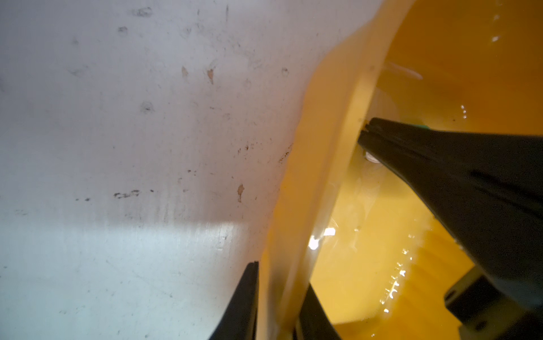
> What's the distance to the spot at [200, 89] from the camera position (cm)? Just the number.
9.6
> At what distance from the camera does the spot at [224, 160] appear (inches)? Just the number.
4.3
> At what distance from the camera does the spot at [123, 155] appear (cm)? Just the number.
9.5
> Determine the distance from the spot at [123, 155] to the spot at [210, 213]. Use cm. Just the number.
5.3
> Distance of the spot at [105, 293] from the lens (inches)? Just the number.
4.4
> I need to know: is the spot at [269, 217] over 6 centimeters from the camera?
Yes.
